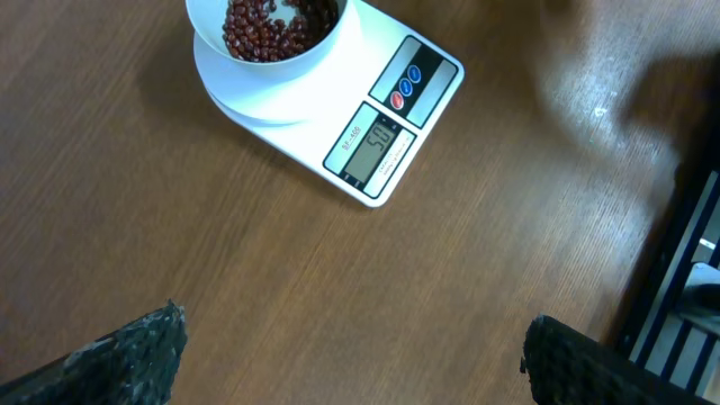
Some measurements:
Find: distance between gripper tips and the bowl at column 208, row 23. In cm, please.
Around 28.0 cm
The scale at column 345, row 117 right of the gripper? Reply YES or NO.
NO
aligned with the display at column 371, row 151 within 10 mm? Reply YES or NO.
NO
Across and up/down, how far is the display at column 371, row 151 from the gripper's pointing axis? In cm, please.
1.0 cm right, then 2.6 cm down
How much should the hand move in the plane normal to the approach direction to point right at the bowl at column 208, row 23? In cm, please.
11.8 cm left, then 7.4 cm up
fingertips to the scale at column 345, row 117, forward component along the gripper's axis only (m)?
Around 0.242 m
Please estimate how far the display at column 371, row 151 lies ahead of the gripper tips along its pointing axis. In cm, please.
Around 22.9 cm
